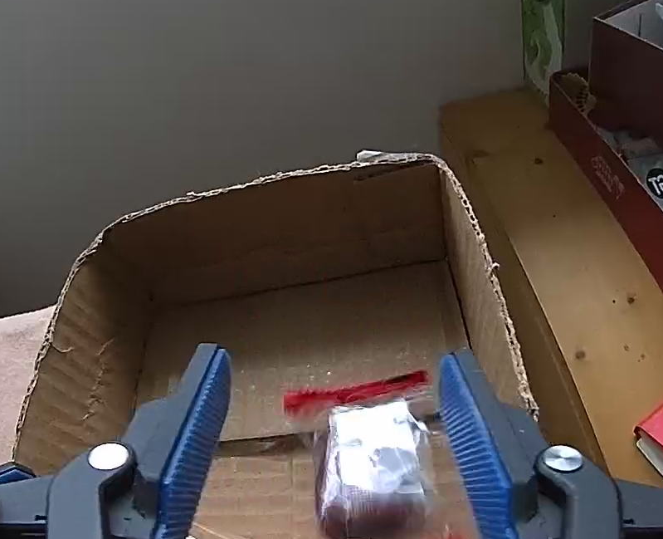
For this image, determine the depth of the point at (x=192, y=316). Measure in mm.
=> The camera is 251 mm from the point at (x=192, y=316).
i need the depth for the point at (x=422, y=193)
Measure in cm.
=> The point at (x=422, y=193) sits about 20.4 cm away.
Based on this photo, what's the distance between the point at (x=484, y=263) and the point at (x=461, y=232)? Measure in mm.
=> Around 29 mm, point to point.
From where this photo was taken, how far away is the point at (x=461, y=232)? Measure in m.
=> Roughly 0.183 m.
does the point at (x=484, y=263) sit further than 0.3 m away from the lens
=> No.
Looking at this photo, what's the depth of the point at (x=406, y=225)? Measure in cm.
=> Somewhere near 21.8 cm.
